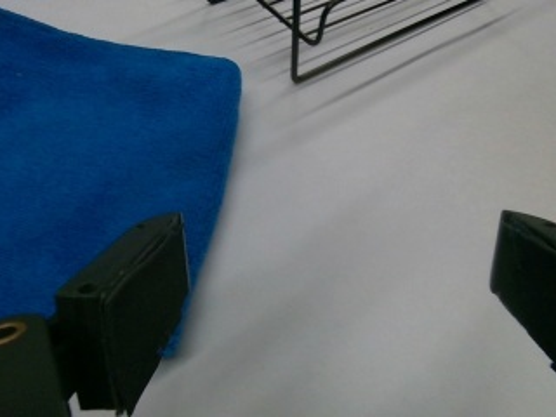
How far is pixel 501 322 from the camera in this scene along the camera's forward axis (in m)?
0.160

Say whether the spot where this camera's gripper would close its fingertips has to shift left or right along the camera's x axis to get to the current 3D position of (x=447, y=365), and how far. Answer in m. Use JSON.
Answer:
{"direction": "right", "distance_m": 0.054}

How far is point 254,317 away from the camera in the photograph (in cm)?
16.1

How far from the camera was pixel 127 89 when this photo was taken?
21.0cm

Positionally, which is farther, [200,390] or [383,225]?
[383,225]

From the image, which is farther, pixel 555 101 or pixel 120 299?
pixel 555 101

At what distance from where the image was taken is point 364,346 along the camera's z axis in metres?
0.154

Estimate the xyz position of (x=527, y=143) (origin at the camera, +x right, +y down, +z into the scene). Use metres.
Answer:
(0.149, -0.039, 0.216)

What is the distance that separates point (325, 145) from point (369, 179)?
0.107 feet

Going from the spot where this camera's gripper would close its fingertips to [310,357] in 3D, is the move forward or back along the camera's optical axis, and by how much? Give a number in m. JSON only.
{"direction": "forward", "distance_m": 0.039}

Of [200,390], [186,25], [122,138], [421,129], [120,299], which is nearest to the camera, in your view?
[120,299]

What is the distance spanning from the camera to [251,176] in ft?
0.655

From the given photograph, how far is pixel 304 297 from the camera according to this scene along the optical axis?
165mm

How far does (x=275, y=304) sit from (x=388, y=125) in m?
0.127

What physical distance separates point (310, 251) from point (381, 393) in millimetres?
67

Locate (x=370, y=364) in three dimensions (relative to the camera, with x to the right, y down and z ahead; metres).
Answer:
(0.038, 0.063, 0.151)

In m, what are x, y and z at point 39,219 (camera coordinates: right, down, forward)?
(-0.108, 0.005, 0.176)

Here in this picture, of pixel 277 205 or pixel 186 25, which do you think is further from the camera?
pixel 186 25

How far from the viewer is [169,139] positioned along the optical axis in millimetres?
194

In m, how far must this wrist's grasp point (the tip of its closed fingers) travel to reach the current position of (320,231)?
0.070

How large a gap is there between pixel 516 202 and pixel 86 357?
207mm

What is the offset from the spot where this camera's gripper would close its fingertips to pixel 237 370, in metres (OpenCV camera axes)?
(-0.032, 0.056, 0.036)

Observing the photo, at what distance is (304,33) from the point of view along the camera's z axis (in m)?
0.266

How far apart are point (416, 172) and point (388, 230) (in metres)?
0.042

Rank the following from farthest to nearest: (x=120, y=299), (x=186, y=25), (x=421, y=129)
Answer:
(x=186, y=25), (x=421, y=129), (x=120, y=299)

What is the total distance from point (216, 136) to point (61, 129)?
0.080m

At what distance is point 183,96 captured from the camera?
20.6 centimetres
